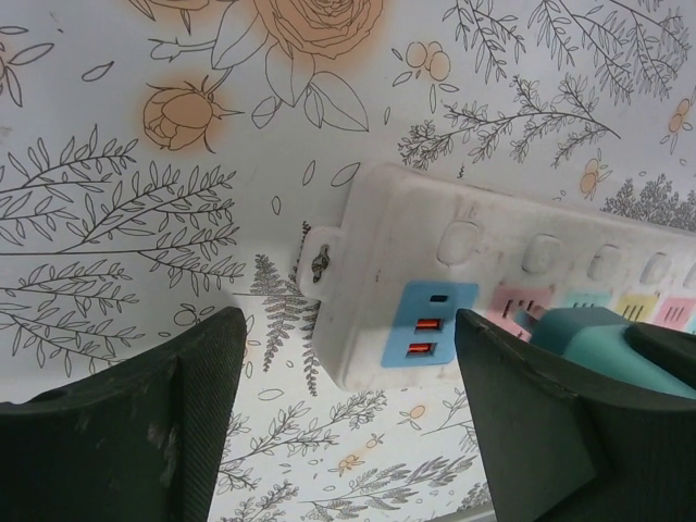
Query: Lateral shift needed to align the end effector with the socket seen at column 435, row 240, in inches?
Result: About 1in to the right.
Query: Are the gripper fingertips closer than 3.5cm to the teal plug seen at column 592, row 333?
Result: No
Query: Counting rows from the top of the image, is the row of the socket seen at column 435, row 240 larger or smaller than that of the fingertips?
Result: The row number is smaller for the socket seen at column 435, row 240.
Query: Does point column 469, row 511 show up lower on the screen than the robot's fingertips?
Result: Yes.
